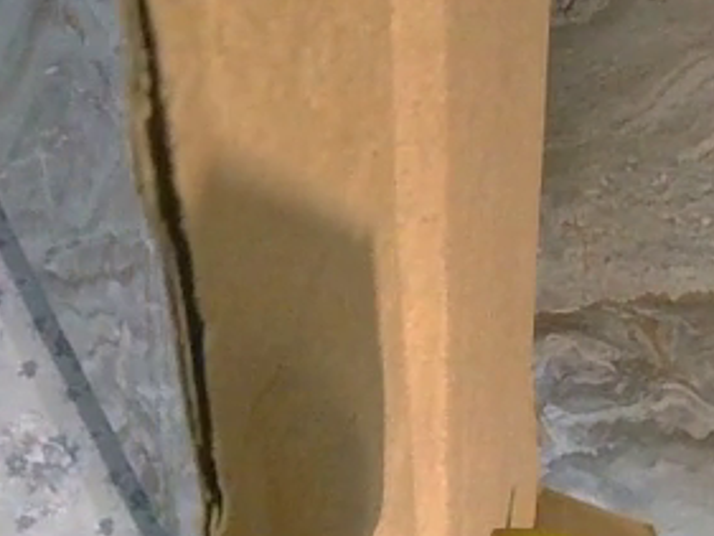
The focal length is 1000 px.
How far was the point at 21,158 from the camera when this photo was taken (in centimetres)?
60.5

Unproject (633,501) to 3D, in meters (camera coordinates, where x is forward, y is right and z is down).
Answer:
(0.385, 0.107, 0.090)

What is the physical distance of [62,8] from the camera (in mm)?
528

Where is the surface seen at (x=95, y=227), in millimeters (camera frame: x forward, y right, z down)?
(576, -151, -24)

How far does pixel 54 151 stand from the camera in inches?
22.77

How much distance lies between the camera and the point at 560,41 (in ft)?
1.112

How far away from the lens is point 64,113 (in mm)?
559

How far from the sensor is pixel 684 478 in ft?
1.202

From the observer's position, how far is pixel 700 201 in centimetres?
32.6

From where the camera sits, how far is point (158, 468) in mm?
618

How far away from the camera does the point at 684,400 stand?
0.355m

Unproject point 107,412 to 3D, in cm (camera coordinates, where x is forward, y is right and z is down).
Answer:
(63.6, -15.7, 9.1)
